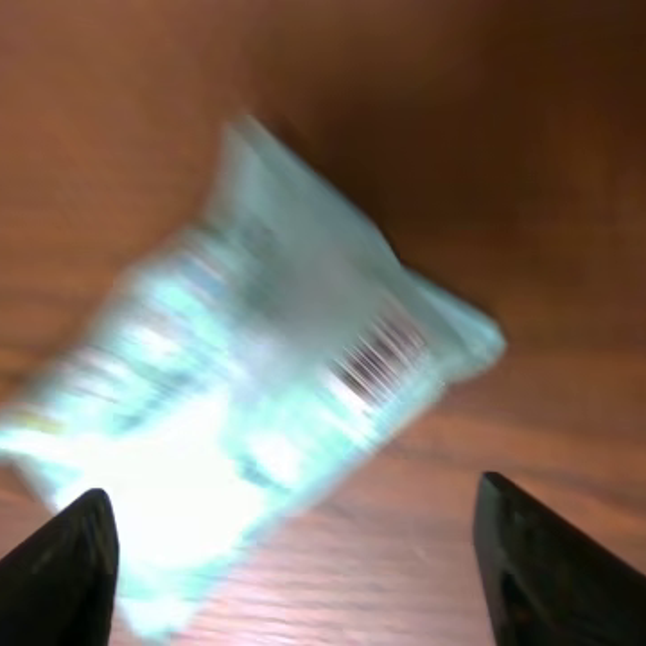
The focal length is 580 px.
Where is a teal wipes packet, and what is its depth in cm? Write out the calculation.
Location: (271, 347)
Endpoints: (112, 298), (328, 489)
Size in pixels = √((328 − 112)² + (489 − 298)²) = 288 px
Actual size ≈ 8.4 cm
Distance = focal length × actual size / size in pixels = 580 × 8.4 / 288 = 16.9 cm
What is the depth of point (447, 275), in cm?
16.1
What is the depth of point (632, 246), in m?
0.156
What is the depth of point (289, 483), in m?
0.169
